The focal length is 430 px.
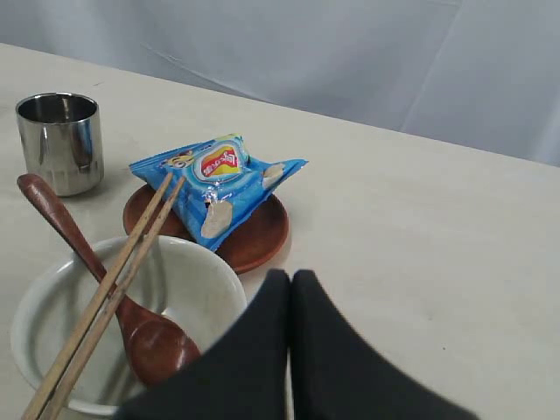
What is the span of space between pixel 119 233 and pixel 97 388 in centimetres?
15.6

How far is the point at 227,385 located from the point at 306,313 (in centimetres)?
3.1

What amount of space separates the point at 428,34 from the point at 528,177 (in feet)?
1.085

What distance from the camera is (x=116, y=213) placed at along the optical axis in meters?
0.416

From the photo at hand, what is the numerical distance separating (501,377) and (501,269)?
0.135 meters

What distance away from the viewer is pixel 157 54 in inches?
37.27

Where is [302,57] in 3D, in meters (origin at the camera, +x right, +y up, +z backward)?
(0.047, 0.276, -0.885)

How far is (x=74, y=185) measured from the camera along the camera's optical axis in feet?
1.364

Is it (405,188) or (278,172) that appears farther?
(405,188)

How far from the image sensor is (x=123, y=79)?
66.9cm

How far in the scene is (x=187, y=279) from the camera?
31.6 cm

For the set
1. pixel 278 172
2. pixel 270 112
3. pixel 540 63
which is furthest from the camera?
pixel 540 63

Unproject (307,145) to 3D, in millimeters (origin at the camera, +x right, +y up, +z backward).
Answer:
(38, 64, -589)

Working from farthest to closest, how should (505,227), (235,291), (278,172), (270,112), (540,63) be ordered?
(540,63), (270,112), (505,227), (278,172), (235,291)

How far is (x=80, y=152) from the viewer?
0.399 metres

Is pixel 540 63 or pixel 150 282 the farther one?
pixel 540 63

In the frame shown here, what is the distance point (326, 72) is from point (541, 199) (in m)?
0.477

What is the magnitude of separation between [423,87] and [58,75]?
63.9 cm

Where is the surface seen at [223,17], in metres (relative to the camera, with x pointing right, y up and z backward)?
(-0.113, 0.353, -0.879)

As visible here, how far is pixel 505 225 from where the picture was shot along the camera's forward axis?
50.5 cm

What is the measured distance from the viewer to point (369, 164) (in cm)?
57.3

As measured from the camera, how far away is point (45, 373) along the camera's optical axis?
23.2 cm

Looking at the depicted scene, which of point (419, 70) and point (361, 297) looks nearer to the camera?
point (361, 297)
